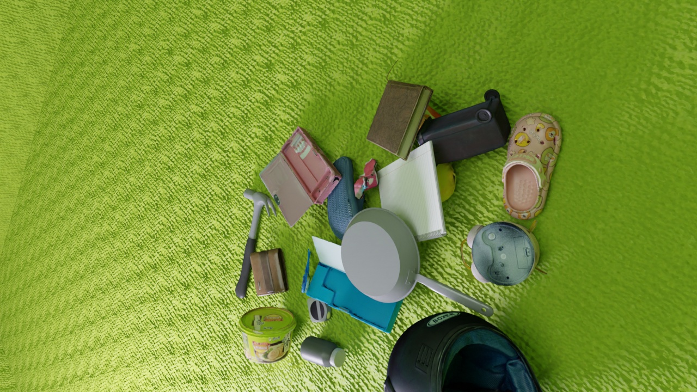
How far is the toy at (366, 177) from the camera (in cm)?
113.4
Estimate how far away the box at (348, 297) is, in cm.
114.7
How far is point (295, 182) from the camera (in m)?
1.22
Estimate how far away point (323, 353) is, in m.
1.17
